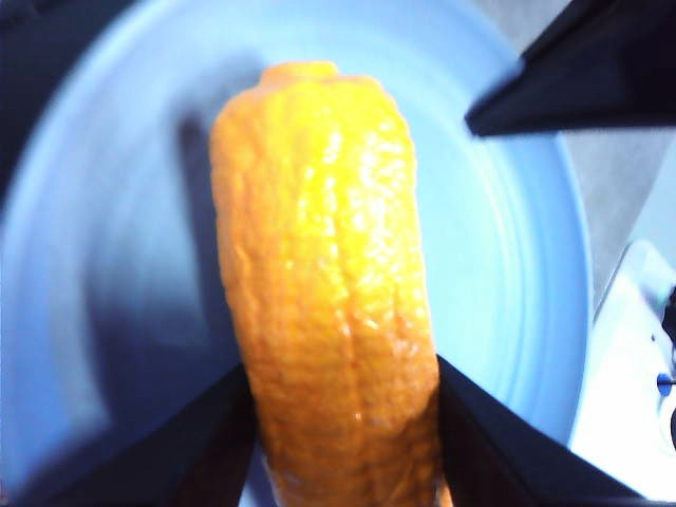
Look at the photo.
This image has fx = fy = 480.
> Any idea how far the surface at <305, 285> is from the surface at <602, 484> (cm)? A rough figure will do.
6
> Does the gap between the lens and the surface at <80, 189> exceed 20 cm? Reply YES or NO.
NO
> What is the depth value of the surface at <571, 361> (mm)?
236
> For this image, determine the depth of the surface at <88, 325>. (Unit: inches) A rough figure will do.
5
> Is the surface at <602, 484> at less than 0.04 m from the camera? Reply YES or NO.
NO
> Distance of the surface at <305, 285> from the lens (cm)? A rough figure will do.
9
